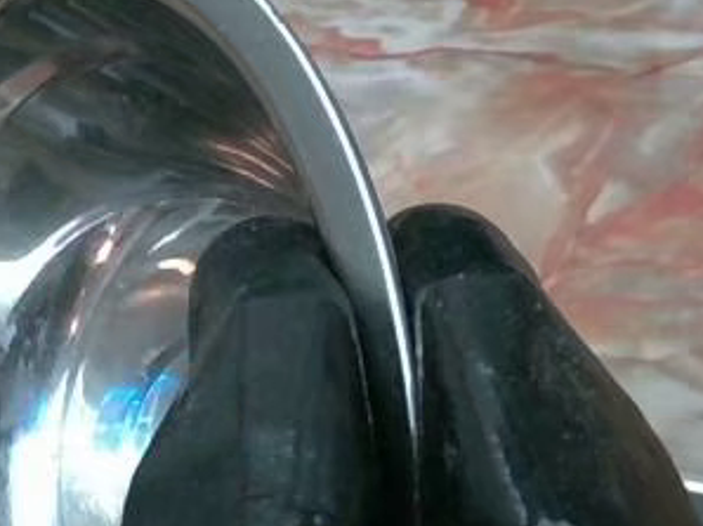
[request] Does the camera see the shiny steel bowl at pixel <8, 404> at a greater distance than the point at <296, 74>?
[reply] yep
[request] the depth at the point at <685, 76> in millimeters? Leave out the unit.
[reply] 460
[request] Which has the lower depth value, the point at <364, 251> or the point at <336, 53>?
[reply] point at <364, 251>
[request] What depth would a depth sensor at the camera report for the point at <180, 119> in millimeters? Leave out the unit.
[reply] 138
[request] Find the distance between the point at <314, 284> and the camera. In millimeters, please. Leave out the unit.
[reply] 76
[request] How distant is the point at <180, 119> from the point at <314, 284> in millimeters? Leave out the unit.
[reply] 69
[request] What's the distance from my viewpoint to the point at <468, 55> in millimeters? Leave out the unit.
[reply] 526
